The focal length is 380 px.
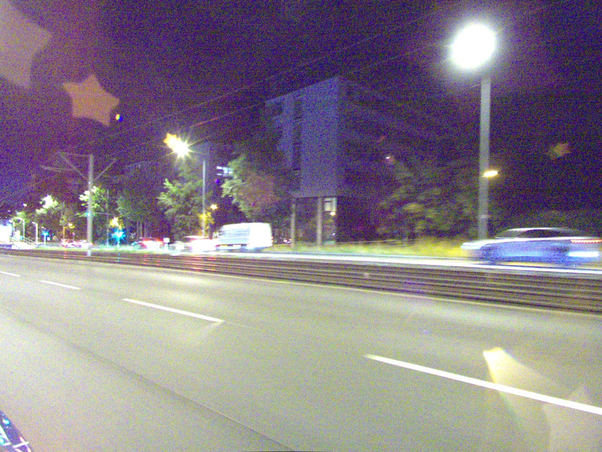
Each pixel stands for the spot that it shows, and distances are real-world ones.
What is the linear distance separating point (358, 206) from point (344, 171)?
5593 mm

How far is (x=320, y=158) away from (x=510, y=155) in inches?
1166

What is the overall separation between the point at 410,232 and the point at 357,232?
18.2 meters

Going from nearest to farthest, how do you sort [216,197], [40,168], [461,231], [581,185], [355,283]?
1. [355,283]
2. [40,168]
3. [461,231]
4. [581,185]
5. [216,197]

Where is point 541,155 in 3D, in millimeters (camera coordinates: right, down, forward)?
(32701, -9300, 52125)

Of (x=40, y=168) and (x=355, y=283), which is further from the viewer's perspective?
(x=40, y=168)

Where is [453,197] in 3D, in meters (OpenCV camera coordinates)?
(12.61, -2.32, 31.56)

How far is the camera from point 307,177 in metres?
48.8

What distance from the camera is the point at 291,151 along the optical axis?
168 feet

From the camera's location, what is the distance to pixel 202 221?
4666 cm

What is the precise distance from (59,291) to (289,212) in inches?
1163

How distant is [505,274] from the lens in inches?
462

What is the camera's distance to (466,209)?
29.5m

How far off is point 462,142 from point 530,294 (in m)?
27.0

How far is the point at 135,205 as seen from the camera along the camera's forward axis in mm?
60674

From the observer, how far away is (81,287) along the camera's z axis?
33.2 feet

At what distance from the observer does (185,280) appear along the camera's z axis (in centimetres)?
1076

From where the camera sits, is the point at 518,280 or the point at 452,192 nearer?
the point at 518,280

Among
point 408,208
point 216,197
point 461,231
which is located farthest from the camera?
point 216,197

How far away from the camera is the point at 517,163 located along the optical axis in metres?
63.0

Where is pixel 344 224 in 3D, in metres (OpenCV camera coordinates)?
(5.38, -0.21, 47.22)

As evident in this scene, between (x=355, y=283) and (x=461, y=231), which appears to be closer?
(x=355, y=283)

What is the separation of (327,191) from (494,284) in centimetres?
3741
